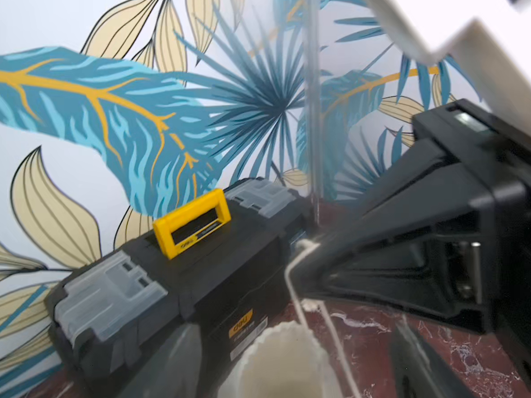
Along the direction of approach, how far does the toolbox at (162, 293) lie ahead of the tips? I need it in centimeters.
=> Around 21.7 centimeters forward.
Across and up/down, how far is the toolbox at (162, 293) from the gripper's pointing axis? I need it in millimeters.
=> In the gripper frame, pointing the fingers straight at the toolbox at (162, 293) calls for a shift of 170 millimeters to the left and 227 millimeters down.
